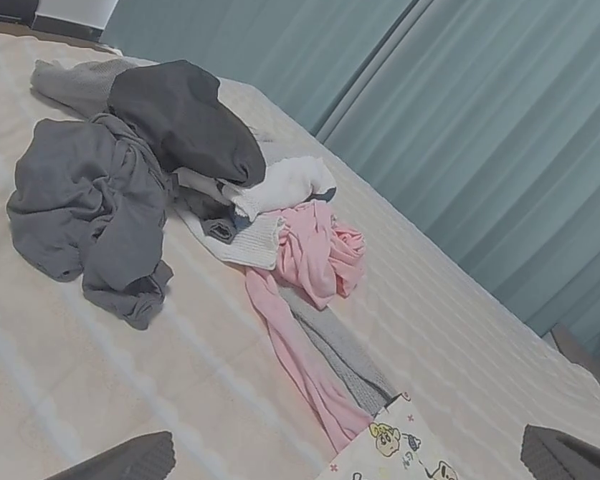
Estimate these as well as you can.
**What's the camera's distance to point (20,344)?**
24.7 centimetres

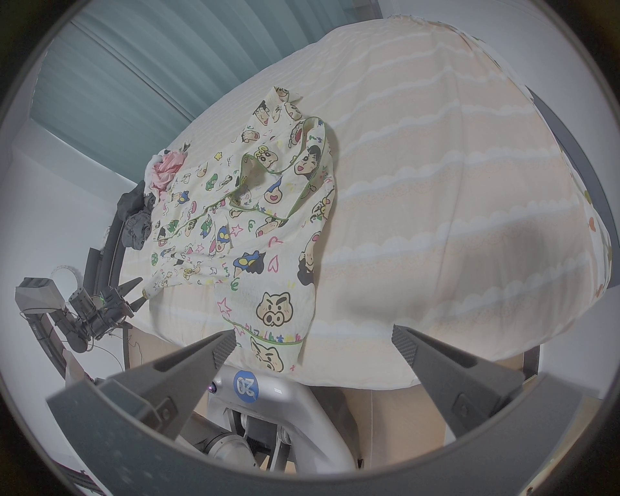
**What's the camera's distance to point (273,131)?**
28.8 centimetres

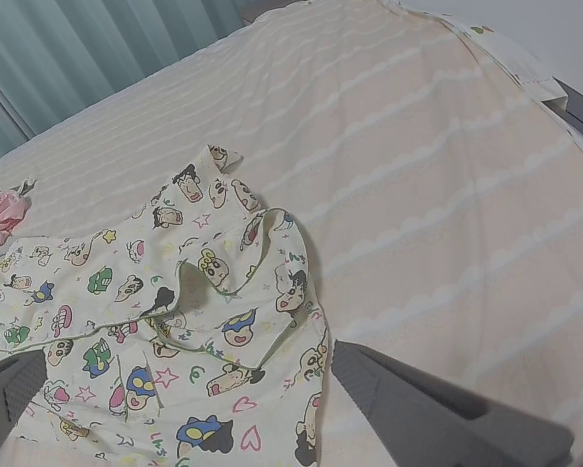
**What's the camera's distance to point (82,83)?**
120.3 centimetres

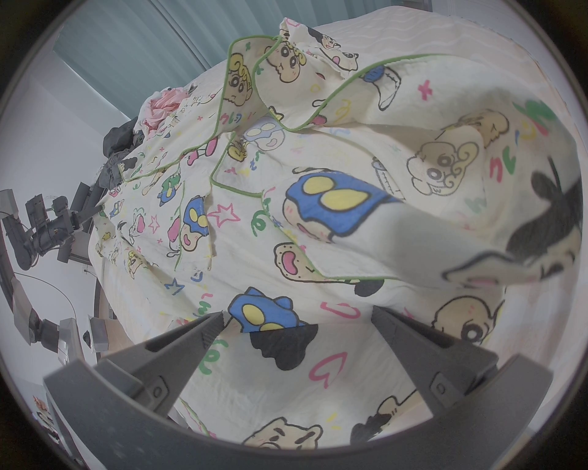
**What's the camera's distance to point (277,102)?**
12.3 centimetres

